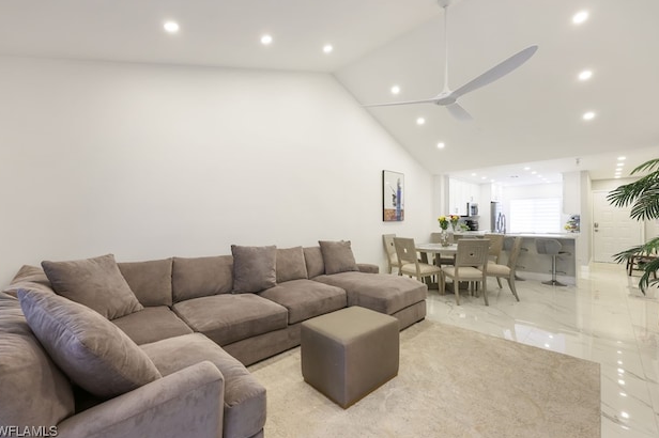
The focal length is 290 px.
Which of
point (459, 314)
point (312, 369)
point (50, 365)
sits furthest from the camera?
point (459, 314)

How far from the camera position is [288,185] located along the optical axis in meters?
4.16

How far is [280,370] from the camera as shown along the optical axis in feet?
8.08

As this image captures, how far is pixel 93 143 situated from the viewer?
9.13ft

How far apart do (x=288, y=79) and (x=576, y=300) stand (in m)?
5.44

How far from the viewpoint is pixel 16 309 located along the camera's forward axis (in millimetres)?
1426

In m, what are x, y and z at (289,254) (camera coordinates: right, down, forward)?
(-0.53, 0.47, 3.77)

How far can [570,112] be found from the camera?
165 inches

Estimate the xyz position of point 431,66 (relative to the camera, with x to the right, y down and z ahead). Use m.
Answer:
(1.45, -2.17, 4.09)

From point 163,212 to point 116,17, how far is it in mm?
1770

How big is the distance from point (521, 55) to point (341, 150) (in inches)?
116

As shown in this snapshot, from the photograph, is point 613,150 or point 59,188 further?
point 613,150

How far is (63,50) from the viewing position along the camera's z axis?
253 centimetres

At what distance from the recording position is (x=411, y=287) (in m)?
3.41

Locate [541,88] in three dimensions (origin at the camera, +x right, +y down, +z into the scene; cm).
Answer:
(287, -178, 391)

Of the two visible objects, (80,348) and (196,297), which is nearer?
(80,348)

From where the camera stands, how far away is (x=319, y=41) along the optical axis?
11.1 feet

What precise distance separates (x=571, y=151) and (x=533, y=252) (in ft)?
6.75

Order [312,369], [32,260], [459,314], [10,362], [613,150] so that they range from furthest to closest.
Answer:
[613,150] → [459,314] → [32,260] → [312,369] → [10,362]

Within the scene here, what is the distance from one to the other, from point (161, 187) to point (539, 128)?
5.54m

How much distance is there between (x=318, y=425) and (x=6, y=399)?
1502 mm

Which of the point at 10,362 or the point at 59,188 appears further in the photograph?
the point at 59,188

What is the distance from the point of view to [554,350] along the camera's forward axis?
275 cm
